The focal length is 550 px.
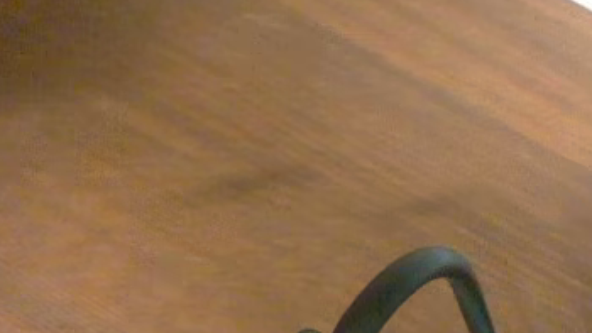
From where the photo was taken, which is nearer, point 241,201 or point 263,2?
point 241,201

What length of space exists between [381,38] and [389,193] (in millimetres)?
119

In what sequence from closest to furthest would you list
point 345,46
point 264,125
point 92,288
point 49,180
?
point 92,288 < point 49,180 < point 264,125 < point 345,46

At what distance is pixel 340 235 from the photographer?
12.47 inches

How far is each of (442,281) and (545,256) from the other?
7.4cm

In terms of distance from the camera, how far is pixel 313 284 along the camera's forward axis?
303 mm

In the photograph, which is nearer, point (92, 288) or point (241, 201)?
point (92, 288)

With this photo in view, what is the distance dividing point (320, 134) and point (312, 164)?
0.072 feet

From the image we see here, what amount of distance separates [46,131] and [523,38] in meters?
0.334

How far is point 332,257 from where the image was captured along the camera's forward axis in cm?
31.0

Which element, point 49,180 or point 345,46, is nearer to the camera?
point 49,180

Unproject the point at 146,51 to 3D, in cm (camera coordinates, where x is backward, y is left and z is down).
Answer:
(-35.1, 9.2, -7.1)

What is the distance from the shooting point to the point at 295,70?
362 mm

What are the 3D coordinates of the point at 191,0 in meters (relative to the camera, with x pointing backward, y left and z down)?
(-0.373, 0.068, -0.110)

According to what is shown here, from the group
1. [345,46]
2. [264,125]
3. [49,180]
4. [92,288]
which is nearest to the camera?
[92,288]

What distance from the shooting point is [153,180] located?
1.034 feet

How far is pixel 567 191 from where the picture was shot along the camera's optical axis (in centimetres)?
35.3

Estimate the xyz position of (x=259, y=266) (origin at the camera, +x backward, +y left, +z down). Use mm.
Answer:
(-302, 19, 54)

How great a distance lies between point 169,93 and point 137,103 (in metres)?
0.020

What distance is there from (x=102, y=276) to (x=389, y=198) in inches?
6.50

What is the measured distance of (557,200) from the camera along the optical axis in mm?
349

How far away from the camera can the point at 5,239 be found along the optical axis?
290 millimetres

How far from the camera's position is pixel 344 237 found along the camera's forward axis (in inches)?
12.47
